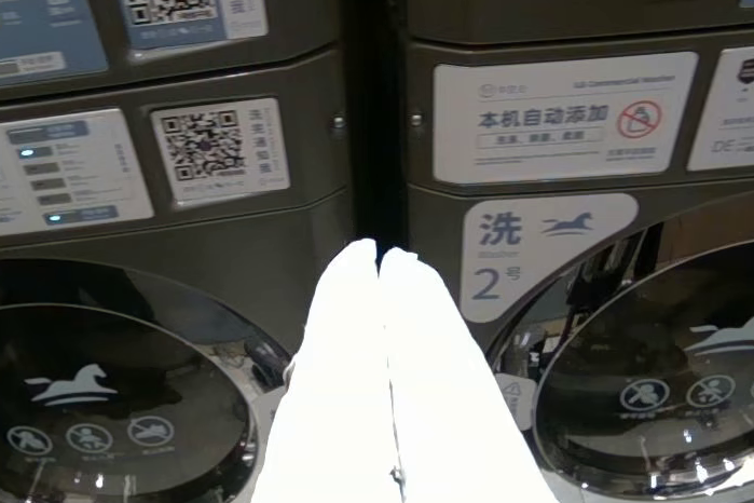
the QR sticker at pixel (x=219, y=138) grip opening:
9.9 centimetres
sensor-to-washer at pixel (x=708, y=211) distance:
63.5 centimetres
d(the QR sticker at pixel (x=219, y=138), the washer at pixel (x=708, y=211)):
43.6 centimetres
